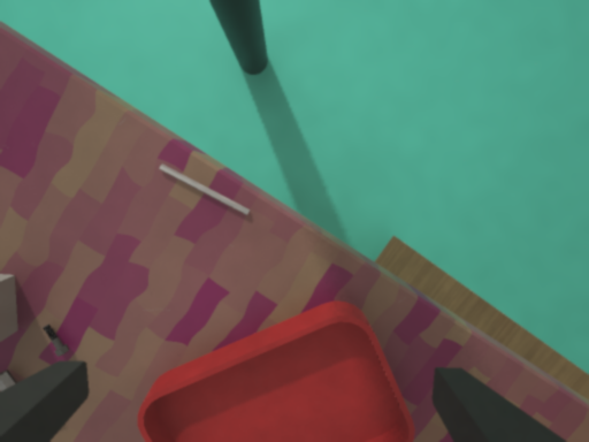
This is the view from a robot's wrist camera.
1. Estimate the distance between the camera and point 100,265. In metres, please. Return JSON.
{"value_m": 0.206}
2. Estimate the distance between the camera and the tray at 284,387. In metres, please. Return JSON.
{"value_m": 0.222}
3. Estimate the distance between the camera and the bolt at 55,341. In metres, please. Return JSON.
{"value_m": 0.209}
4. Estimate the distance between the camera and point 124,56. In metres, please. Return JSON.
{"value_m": 1.046}
